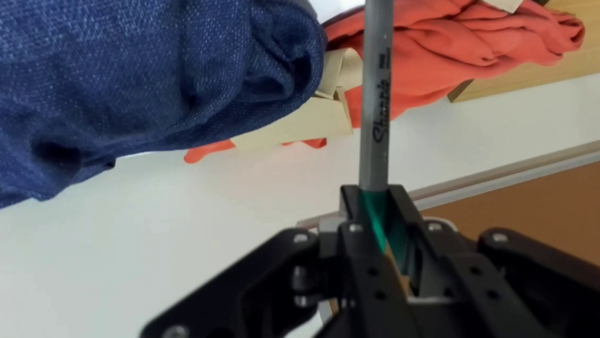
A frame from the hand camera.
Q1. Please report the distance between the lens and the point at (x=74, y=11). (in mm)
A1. ~273 millimeters

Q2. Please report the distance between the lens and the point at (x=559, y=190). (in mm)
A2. ~793 millimeters

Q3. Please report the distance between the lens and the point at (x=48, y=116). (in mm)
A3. ~322 millimeters

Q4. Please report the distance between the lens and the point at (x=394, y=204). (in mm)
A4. ~153 millimeters

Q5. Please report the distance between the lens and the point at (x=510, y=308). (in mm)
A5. ~84 millimeters

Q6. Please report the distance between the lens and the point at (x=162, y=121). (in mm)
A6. ~402 millimeters

